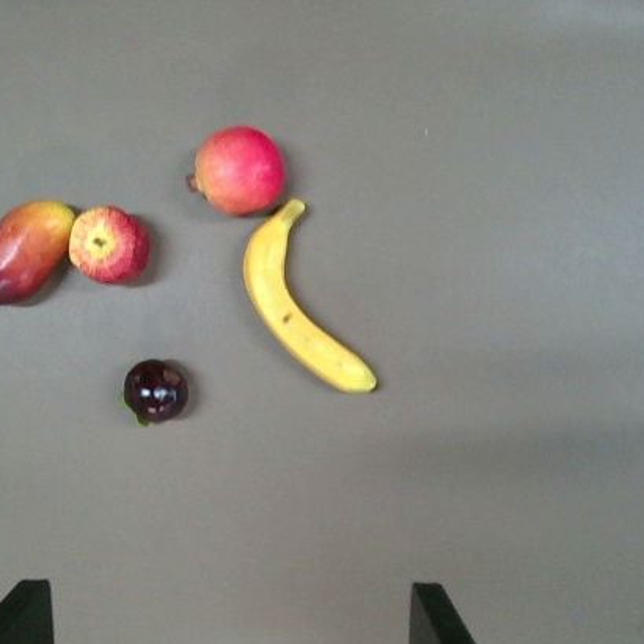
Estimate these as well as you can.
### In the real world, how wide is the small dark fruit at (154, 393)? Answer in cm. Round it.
6 centimetres.

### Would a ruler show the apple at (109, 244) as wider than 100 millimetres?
No.

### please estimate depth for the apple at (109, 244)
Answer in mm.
535 millimetres.

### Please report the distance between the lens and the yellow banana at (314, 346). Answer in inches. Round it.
22 inches.

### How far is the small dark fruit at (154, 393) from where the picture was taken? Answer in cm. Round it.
56 centimetres.

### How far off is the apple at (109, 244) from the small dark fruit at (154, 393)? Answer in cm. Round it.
14 centimetres.

